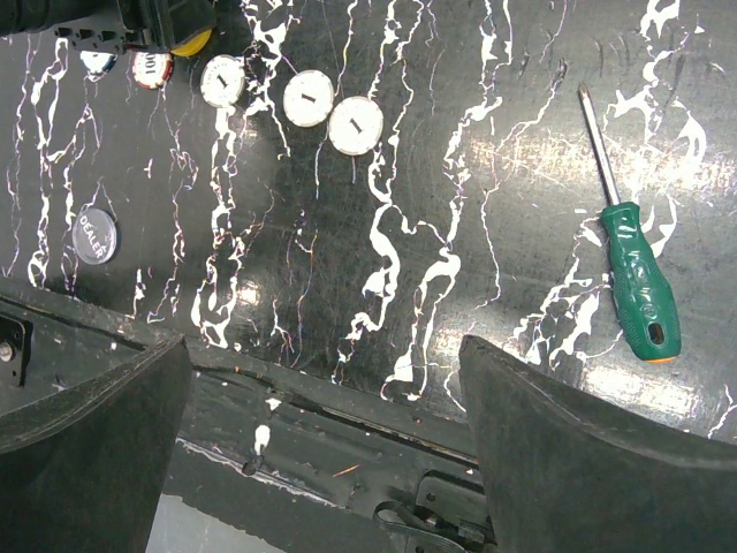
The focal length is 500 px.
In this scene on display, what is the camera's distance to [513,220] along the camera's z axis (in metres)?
0.317

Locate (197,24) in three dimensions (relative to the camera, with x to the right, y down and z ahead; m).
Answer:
(-0.123, -0.181, 0.350)

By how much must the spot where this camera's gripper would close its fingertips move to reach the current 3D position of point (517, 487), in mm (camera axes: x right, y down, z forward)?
(44, 23, -44)

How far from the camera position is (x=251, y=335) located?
0.385 metres

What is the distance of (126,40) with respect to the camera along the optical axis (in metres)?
0.303

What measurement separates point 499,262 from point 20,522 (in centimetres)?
29.1

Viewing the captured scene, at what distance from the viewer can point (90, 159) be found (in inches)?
17.01

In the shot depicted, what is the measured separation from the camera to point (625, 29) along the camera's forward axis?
0.291 metres

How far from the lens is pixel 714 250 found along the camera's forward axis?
28.3 cm

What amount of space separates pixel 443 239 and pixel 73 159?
0.349 m

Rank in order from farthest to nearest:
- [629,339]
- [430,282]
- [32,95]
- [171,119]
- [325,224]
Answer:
[32,95] > [171,119] > [325,224] > [430,282] > [629,339]

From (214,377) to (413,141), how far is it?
0.243m

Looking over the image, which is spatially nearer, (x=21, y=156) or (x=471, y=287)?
(x=471, y=287)

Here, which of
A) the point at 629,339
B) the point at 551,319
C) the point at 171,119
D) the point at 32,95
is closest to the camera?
the point at 629,339

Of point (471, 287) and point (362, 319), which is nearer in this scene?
point (471, 287)

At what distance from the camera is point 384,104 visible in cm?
33.9

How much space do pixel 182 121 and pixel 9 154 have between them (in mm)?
218

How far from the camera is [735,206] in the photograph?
279mm

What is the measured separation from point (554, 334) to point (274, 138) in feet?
0.773

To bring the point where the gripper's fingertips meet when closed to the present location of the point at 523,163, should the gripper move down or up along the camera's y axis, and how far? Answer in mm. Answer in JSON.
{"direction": "up", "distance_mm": 90}

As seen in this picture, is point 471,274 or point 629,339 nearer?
point 629,339

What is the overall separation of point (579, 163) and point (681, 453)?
26.7cm

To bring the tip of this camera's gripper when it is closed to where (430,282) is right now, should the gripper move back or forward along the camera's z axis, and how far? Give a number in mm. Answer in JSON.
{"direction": "forward", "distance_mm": 188}

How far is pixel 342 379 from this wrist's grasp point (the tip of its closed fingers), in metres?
0.220

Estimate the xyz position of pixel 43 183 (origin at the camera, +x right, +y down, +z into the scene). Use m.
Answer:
(-0.313, -0.089, 0.454)

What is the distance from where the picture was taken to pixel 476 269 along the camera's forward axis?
12.82 inches

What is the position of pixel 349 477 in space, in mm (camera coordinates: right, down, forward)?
(-15, 148, 366)
